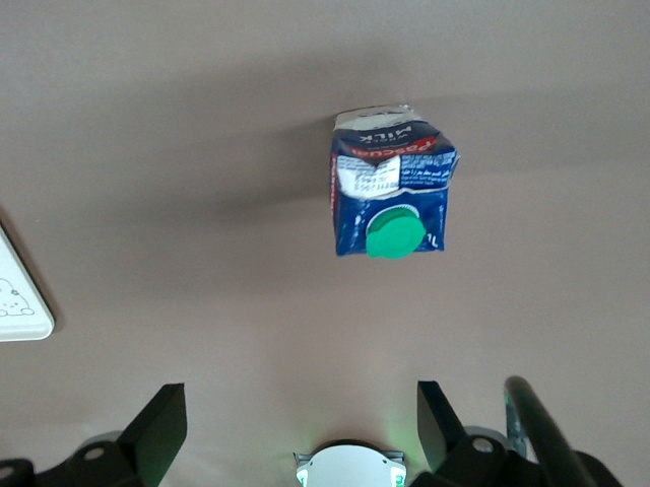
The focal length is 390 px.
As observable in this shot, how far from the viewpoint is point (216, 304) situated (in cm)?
52.2

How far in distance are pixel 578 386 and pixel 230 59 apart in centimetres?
61.5

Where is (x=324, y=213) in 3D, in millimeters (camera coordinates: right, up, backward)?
(-3, 36, -447)

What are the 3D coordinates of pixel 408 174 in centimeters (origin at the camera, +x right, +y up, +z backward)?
(4.4, 3.9, -21.4)

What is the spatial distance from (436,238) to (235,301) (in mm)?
344

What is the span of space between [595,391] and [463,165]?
1.337 feet

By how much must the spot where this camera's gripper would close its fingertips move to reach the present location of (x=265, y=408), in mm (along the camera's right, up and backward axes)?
(-88, -201, -461)

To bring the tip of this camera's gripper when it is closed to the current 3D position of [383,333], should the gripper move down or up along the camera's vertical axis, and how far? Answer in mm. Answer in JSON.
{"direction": "down", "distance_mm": 59}

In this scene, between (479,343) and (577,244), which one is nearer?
(577,244)

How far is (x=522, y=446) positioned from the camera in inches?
4.86

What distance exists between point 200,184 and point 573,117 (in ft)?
1.276

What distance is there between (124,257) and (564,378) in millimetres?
618

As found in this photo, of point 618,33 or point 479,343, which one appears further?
point 479,343

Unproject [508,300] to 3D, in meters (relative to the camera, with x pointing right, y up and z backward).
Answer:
(0.226, -0.070, -0.489)

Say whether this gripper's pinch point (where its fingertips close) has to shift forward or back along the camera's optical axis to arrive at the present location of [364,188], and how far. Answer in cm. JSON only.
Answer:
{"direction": "forward", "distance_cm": 4.8}

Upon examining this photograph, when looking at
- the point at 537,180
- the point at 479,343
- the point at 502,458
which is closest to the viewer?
the point at 502,458

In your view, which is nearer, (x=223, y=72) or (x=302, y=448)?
(x=223, y=72)

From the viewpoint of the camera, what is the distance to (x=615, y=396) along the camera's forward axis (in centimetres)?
55.9

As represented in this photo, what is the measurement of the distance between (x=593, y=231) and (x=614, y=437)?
387 mm

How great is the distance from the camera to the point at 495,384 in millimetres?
563

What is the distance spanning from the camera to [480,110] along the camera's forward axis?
0.380 metres

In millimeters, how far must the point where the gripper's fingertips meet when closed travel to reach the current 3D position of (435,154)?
136

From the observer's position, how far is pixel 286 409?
621mm

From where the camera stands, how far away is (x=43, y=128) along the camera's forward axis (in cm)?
41.7

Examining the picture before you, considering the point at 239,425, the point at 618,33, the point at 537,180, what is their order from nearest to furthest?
the point at 618,33
the point at 537,180
the point at 239,425

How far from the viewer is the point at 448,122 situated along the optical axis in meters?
0.388

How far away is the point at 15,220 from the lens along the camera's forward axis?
18.78 inches
